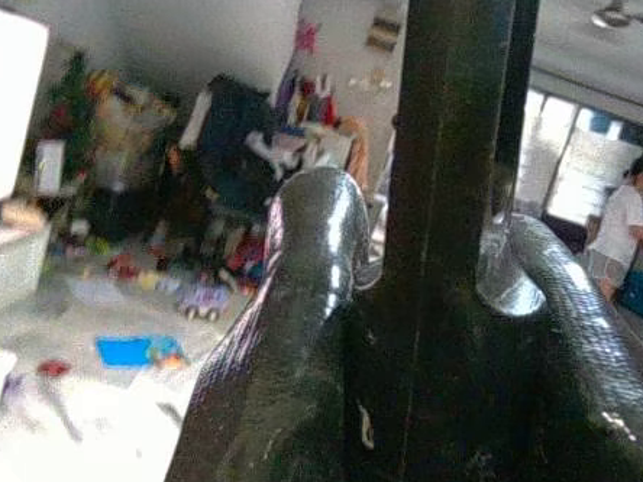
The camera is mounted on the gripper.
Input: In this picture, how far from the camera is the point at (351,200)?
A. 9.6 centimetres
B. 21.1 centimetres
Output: A. 9.6 centimetres
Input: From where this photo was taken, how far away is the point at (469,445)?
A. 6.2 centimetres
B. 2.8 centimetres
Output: A. 6.2 centimetres
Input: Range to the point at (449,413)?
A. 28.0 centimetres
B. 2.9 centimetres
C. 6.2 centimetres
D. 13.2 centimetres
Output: C. 6.2 centimetres
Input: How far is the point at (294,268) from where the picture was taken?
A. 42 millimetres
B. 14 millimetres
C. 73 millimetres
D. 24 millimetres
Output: C. 73 millimetres
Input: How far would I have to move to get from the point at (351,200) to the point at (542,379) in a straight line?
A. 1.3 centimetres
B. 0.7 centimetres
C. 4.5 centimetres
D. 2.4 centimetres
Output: C. 4.5 centimetres
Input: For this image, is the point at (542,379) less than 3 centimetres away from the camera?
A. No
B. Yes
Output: A. No
